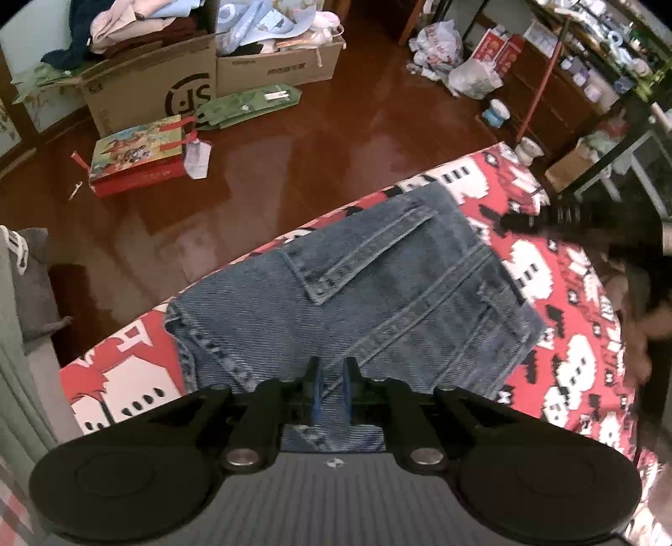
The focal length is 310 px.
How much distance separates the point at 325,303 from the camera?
19.1 cm

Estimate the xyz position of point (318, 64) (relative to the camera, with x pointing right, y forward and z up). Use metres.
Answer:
(-0.065, 0.937, 0.854)

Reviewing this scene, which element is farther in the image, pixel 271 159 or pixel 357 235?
pixel 271 159

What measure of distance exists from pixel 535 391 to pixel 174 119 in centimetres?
104.4

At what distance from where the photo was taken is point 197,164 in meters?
0.789

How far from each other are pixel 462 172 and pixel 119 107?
933mm

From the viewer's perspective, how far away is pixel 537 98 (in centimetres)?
96.2

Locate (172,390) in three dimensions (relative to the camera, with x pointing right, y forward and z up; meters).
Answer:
(-0.107, 0.179, -0.063)

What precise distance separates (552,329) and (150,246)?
2.810 feet

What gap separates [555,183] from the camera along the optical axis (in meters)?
1.188

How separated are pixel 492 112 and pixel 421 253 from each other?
1.512 m

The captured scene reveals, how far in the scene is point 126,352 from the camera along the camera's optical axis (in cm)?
17.6

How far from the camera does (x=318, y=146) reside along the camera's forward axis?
3.100ft

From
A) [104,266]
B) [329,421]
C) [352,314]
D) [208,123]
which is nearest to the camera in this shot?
[329,421]

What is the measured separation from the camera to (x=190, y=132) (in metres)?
0.783

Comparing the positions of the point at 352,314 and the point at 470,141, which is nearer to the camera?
the point at 352,314

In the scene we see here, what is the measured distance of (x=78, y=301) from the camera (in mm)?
618

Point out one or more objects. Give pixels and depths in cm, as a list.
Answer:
- jeans (370, 289): 20.0 cm
- red patterned cloth (566, 357): 27.2 cm
